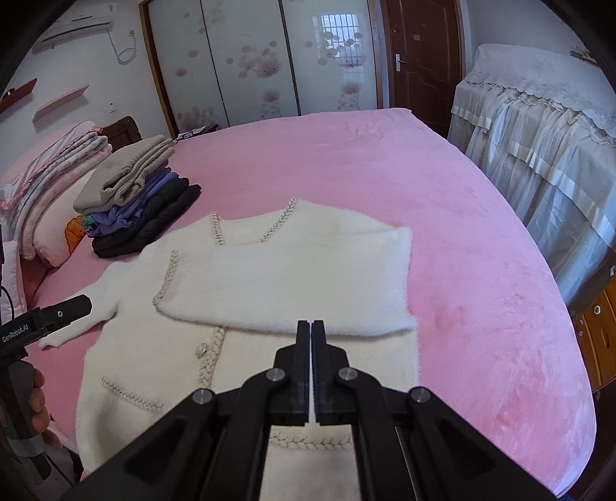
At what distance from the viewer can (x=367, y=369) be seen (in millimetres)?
242

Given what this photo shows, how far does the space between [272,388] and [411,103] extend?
293.8cm

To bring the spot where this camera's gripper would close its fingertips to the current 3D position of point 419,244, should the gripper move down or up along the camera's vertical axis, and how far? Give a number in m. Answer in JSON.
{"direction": "up", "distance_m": 0.071}

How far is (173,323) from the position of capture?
0.316 m

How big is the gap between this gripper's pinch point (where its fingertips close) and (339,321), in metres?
0.162

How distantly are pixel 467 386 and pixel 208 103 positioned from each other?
257.7 centimetres

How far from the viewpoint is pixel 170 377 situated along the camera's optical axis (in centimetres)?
25.2

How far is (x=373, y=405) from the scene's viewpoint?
61mm

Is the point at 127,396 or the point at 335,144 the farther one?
the point at 335,144

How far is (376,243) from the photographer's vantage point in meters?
0.358

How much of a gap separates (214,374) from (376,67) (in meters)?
2.217

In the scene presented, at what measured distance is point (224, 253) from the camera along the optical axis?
407 mm

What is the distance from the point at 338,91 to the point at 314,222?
185.7 cm

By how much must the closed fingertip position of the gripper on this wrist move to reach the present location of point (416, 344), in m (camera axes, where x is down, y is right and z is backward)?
(0.059, 0.129, -0.123)

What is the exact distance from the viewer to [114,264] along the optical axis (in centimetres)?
43.2

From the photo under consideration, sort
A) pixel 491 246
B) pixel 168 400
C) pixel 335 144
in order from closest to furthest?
pixel 168 400 < pixel 491 246 < pixel 335 144

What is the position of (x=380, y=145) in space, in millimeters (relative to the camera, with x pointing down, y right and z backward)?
(-402, 238, -693)

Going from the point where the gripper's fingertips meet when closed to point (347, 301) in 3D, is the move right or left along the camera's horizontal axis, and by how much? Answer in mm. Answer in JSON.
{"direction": "right", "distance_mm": 49}

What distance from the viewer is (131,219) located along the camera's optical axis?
0.464 m

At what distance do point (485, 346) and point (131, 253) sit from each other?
29.87 inches

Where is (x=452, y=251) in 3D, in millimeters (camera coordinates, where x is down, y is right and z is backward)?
(-23, 237, -337)

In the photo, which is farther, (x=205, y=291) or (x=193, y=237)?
(x=193, y=237)

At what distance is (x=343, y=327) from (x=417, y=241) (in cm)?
20.3

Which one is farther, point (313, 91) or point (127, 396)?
point (313, 91)

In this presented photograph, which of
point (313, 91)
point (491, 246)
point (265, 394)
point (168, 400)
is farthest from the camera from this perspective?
point (313, 91)

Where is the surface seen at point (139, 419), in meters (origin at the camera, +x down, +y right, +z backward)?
(0.212, -0.234, -0.206)

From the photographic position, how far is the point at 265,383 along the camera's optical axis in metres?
0.072
